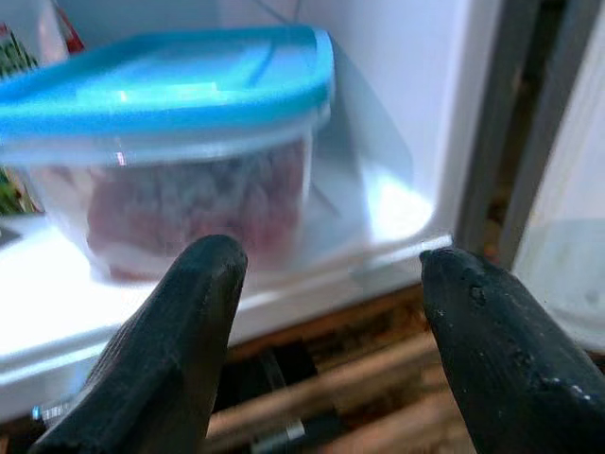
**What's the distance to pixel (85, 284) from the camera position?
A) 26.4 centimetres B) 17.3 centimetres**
B

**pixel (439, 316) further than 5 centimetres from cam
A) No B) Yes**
B

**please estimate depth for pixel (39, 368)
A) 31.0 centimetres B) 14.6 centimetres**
B

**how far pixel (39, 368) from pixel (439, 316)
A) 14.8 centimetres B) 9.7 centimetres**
A

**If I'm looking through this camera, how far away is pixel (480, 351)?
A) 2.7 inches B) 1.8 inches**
A

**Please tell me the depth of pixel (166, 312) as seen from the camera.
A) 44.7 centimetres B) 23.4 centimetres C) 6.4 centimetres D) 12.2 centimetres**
C

